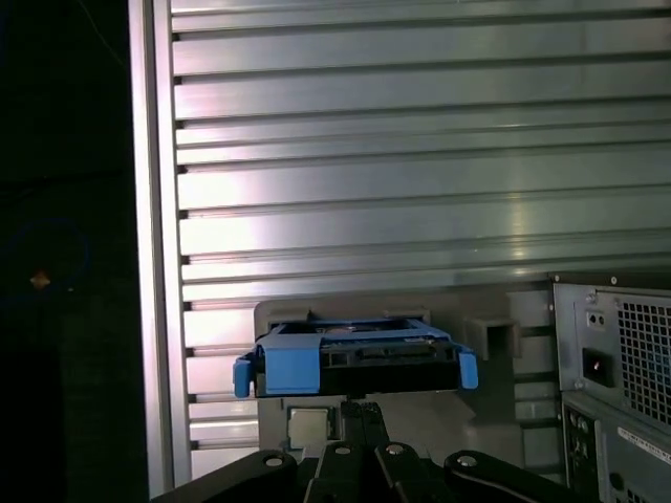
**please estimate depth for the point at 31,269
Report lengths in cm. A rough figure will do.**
About 114cm

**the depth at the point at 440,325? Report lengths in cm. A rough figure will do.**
About 35cm

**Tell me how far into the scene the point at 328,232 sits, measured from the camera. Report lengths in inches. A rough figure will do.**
About 14in

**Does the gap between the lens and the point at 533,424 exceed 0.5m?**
No

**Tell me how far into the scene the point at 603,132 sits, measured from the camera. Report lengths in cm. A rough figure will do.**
About 36cm

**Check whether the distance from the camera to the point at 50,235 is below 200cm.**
Yes

